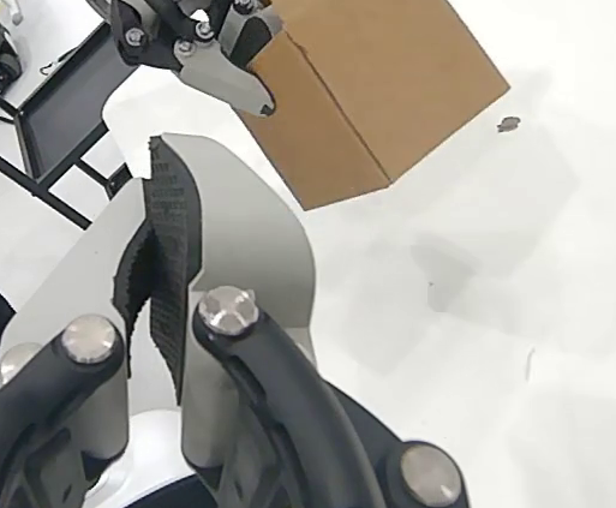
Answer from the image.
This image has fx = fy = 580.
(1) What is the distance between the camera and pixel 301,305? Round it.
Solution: Estimated at 10 cm.
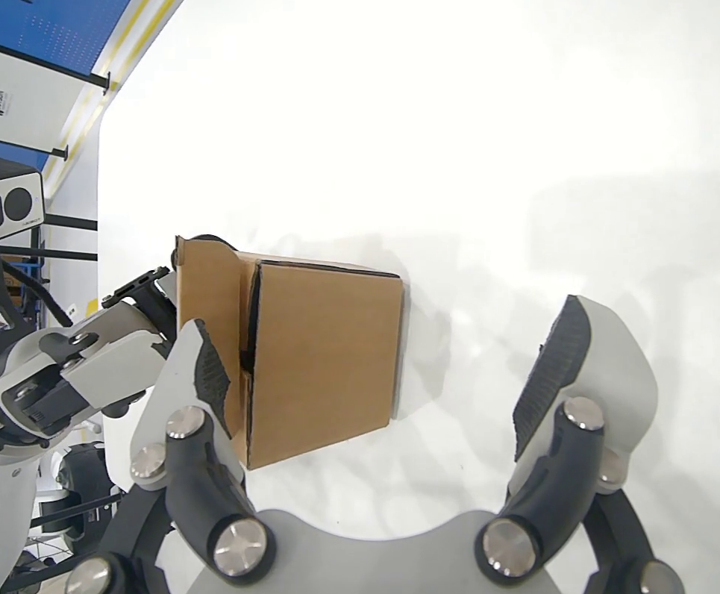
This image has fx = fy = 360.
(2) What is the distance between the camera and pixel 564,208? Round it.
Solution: Estimated at 14 cm.
